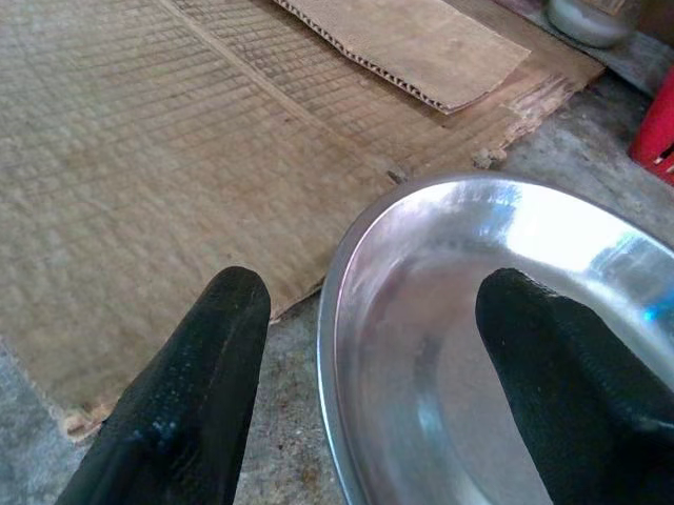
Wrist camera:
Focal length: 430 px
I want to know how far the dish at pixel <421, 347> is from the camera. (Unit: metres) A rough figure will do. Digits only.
0.15

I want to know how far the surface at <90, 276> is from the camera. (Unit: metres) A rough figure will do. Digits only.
0.12

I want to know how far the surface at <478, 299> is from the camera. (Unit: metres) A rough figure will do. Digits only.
0.12

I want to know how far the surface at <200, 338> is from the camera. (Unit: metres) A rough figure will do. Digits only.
0.07

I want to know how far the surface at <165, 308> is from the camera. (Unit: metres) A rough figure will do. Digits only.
0.12

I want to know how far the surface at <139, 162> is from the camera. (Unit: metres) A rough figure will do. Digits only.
0.15

